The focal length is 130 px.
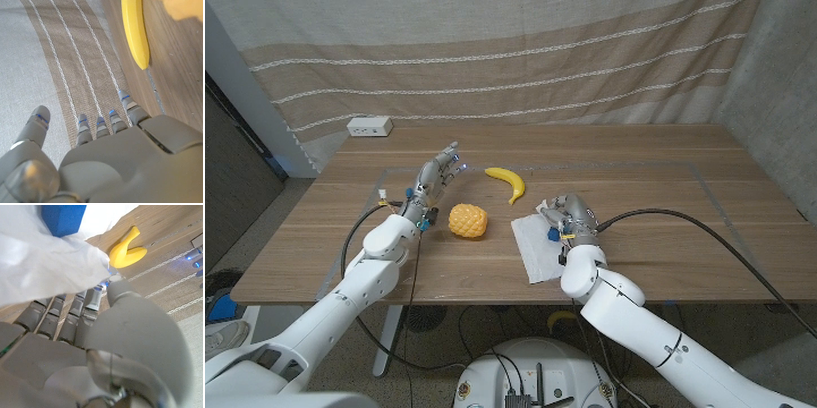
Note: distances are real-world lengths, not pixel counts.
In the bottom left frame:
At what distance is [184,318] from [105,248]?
55.9 cm

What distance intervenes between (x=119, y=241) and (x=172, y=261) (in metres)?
0.52

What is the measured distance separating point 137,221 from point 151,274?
0.48 meters

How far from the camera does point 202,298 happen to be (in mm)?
672

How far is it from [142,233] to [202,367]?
0.63m

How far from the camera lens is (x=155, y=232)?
0.34 m

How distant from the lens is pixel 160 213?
0.838ft

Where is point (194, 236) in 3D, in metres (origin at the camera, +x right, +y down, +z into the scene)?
(0.385, -0.278, 0.656)

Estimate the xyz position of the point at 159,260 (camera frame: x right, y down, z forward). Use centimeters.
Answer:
(26.4, -20.2, 68.6)

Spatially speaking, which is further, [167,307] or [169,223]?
[167,307]

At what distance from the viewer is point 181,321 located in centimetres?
66.5

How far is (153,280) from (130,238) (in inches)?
18.28

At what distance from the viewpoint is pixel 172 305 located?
66.8cm

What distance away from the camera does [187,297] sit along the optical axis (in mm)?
671

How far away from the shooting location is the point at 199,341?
66.2 centimetres

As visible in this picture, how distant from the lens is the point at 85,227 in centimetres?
15.9

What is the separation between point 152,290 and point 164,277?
75 mm

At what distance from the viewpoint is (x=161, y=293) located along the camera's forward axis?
671 mm

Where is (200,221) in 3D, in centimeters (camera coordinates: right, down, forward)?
(29.2, -23.9, 47.1)
